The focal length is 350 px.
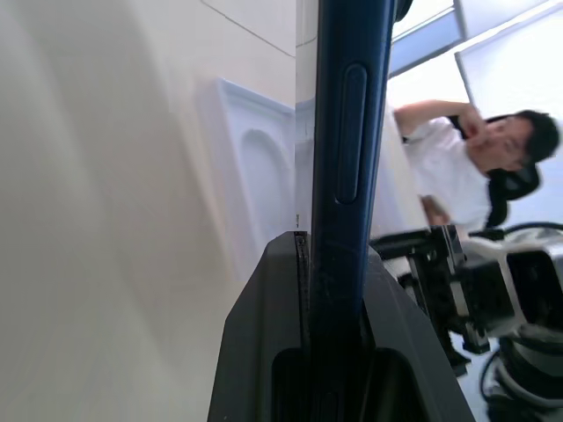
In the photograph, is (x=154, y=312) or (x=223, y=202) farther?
(x=223, y=202)

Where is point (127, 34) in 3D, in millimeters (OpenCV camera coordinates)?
(-82, -95, 181)

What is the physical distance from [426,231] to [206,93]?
164mm

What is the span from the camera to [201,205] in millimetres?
190

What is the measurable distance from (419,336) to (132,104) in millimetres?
168

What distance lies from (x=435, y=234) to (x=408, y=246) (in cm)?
1.8

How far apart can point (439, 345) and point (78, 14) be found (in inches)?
7.75

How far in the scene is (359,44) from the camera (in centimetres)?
5.4

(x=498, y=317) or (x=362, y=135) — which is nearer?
(x=362, y=135)

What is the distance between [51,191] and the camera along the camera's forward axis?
131 millimetres

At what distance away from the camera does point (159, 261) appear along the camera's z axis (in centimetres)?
16.2

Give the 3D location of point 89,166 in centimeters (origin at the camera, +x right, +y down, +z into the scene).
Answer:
(-8.2, -2.0, 14.6)

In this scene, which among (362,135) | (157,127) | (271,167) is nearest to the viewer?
(362,135)

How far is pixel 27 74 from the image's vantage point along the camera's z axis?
0.13 metres

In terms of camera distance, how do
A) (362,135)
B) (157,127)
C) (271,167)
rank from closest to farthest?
1. (362,135)
2. (157,127)
3. (271,167)

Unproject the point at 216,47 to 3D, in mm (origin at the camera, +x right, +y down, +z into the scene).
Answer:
(-45, -115, 238)

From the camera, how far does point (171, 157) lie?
183mm

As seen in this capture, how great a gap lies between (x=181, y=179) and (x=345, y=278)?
14.5 centimetres

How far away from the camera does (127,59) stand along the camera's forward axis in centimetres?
17.7

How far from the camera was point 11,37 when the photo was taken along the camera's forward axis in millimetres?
133

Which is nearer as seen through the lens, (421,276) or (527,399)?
(421,276)

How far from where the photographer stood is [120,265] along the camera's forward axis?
0.15 metres

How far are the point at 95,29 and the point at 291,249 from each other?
16.0cm
